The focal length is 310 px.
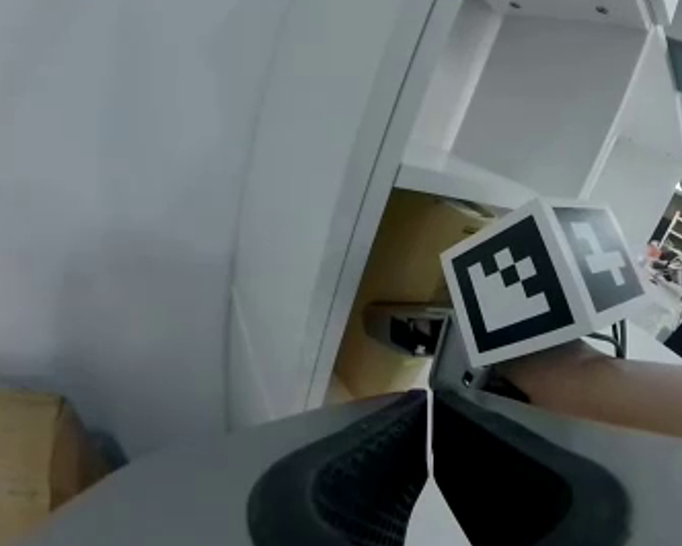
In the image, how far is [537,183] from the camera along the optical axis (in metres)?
0.315

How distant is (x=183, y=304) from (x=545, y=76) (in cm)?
57.2

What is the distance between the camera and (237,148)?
0.345m

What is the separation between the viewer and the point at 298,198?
214 mm

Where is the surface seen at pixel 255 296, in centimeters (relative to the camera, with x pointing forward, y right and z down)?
(32.7, -8.7, 2.4)

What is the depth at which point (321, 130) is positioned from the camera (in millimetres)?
184

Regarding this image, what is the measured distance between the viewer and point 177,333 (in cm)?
46.0

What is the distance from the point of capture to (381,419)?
0.087 meters

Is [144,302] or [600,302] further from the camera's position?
[144,302]

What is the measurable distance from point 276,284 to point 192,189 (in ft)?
0.605

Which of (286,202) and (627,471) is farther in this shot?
(286,202)

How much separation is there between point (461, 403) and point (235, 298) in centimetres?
38.2

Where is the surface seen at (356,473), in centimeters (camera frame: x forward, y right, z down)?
(7.4, 0.2, 5.1)

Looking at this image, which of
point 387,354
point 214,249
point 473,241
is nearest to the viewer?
point 473,241

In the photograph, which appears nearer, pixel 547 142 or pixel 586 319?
pixel 586 319

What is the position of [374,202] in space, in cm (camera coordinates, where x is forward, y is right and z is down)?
(16.9, 1.8, -3.9)

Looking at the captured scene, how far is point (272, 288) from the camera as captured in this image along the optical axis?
0.894 feet

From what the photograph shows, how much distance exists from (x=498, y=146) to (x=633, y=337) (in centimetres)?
74.8

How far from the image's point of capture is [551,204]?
4.45 inches

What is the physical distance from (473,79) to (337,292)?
404 mm

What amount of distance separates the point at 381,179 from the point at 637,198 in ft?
3.232

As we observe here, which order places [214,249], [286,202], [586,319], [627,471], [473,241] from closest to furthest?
1. [627,471]
2. [586,319]
3. [473,241]
4. [286,202]
5. [214,249]

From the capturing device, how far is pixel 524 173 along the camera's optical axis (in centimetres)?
32.9
